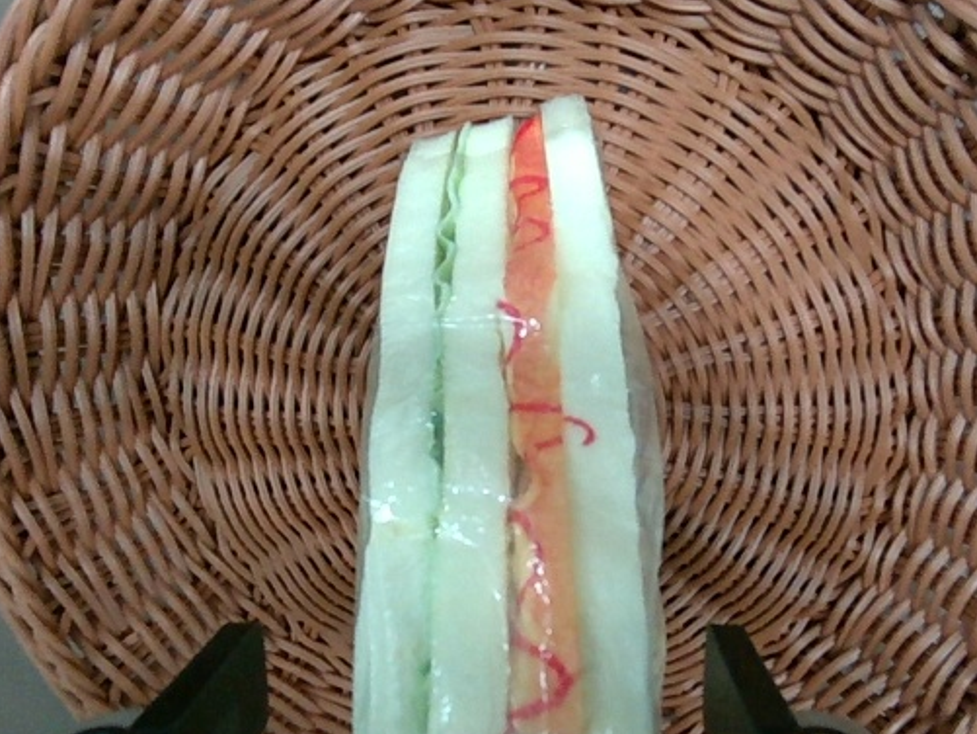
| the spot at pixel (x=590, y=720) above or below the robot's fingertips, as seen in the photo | below |
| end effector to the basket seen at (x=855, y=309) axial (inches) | 2.0 |
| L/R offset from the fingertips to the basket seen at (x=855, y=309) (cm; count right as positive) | 9.6 |
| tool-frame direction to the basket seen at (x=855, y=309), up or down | up |
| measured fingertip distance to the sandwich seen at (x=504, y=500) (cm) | 5.1 |
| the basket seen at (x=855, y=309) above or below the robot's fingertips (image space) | above |
